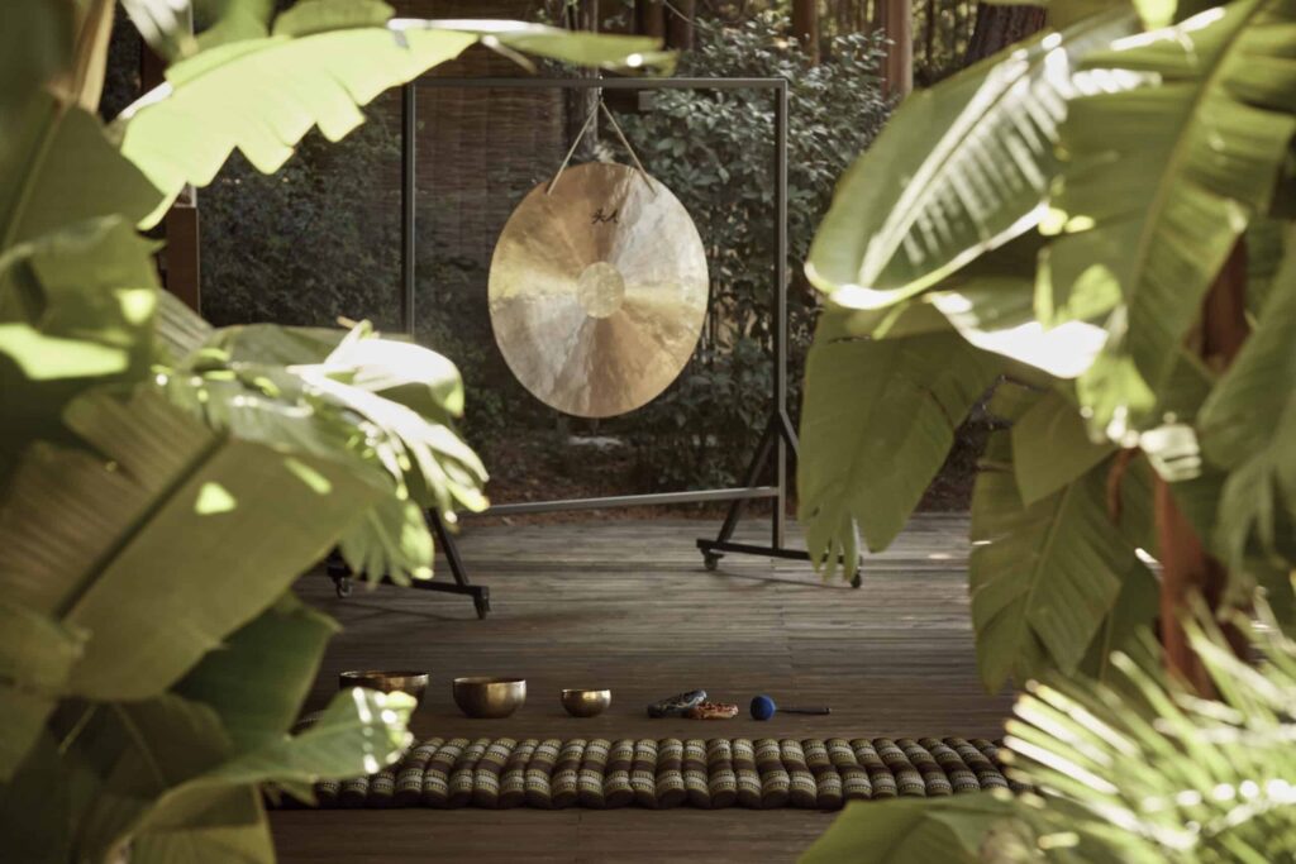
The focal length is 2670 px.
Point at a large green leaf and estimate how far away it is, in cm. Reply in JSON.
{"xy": [311, 86], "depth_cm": 426.2}
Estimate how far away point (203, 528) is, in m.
3.826
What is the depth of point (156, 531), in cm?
383.6
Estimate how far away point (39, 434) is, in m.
3.957
